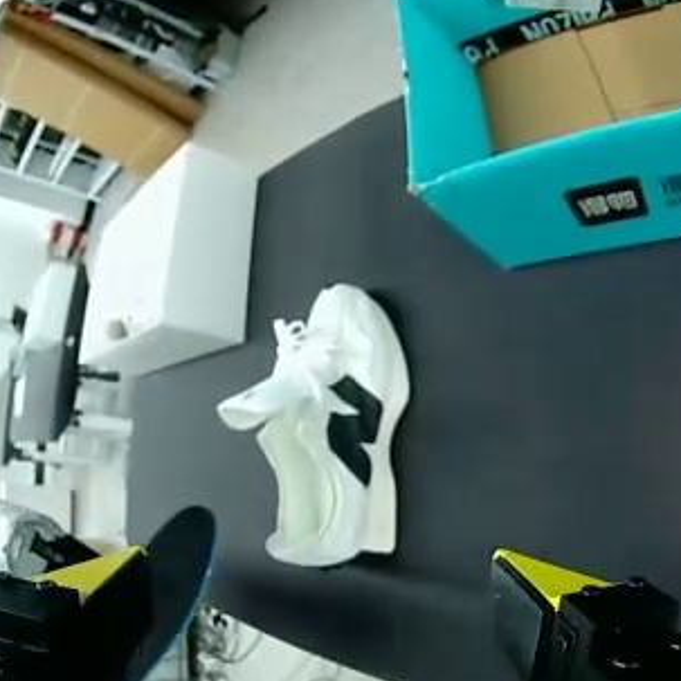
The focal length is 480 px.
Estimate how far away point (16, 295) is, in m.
4.206
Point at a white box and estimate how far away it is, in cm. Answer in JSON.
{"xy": [171, 259], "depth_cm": 61.4}
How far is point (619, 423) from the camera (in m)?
0.323
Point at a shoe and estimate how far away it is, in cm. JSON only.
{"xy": [331, 401], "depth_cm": 43.9}
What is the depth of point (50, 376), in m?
1.669
